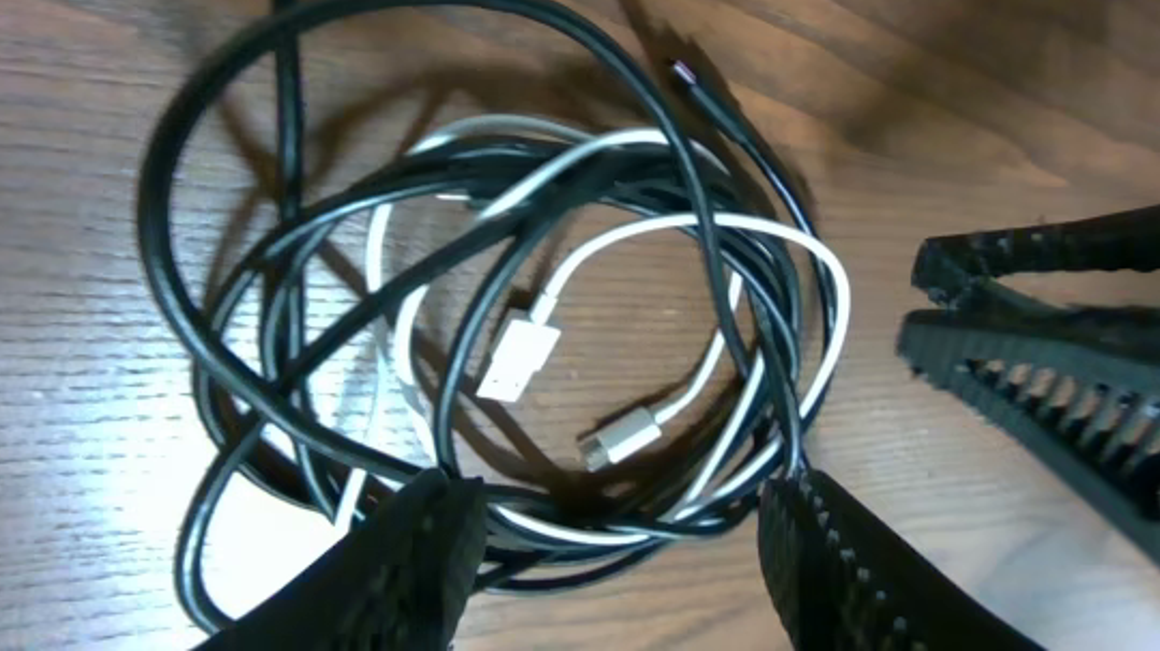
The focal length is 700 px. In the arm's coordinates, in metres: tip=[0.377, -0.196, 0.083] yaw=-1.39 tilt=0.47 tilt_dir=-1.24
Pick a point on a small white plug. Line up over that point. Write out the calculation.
Small white plug: at (525, 342)
Going straight down, the gripper lands at: (466, 296)
Error right in the picture ~ 0.017 m
Error up in the picture ~ -0.022 m
Picture right, in the arm's axes = (cos(yaw), sin(yaw)) = (cos(-1.39), sin(-1.39)) = (0.180, -0.984)
Picture up, in the arm's axes = (-sin(yaw), cos(yaw)) = (0.984, 0.180)
Move = error right * picture right + error up * picture up = 0.017 * (0.180, -0.984) + (-0.022) * (0.984, 0.180) = (-0.019, -0.021) m
Target = tip + move = (0.377, -0.196) + (-0.019, -0.021) = (0.358, -0.217) m
Distance to move = sqrt((-0.019)**2 + (-0.021)**2) = 0.028 m
Already lined up (within 0.02 m)? 0.028 >= 0.02, so no
